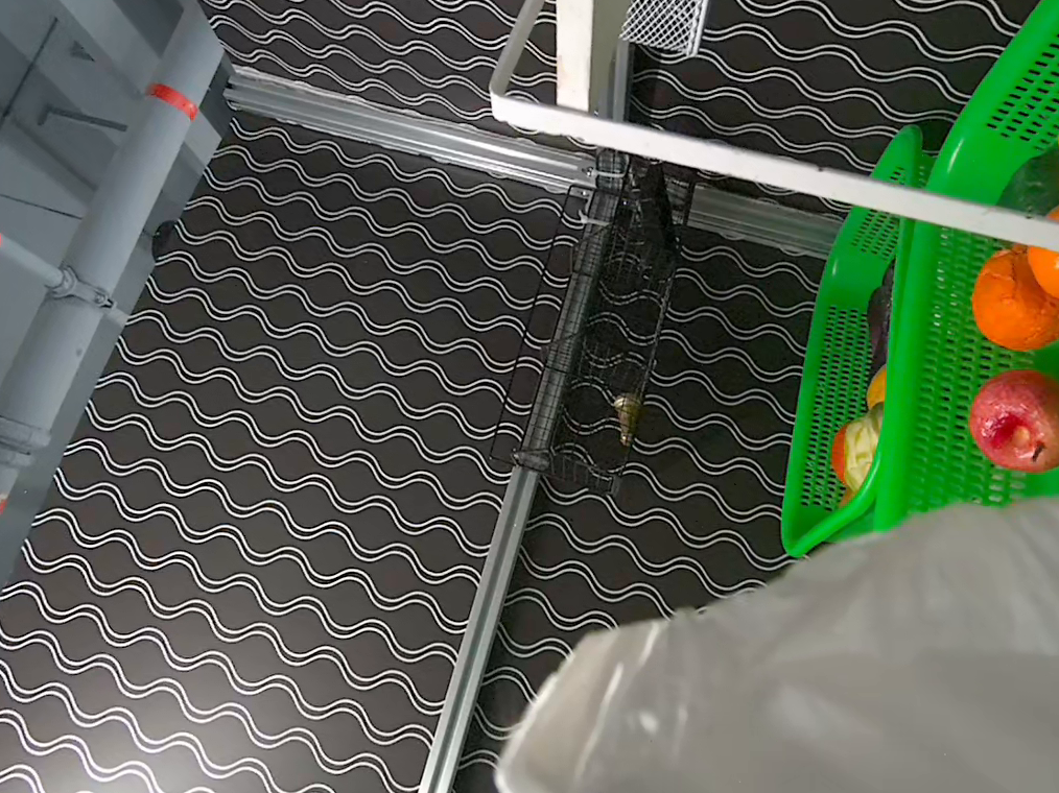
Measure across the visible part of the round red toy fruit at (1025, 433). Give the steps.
Real span: about 5.9 cm
Edges: (1020, 471), (1034, 372)
Apparent span = sqrt((1034 - 1020)^2 + (471 - 372)^2) = 100 px
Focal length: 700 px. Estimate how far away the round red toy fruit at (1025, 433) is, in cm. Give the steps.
Depth = focal length * real span / apparent span = 700 * 5.9 / 100 = 41.3 cm
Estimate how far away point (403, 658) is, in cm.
77.2
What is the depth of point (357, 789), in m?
0.739
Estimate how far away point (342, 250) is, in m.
0.913
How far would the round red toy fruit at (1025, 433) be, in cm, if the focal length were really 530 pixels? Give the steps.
Depth = focal length * real span / apparent span = 530 * 5.9 / 100 = 31.3 cm
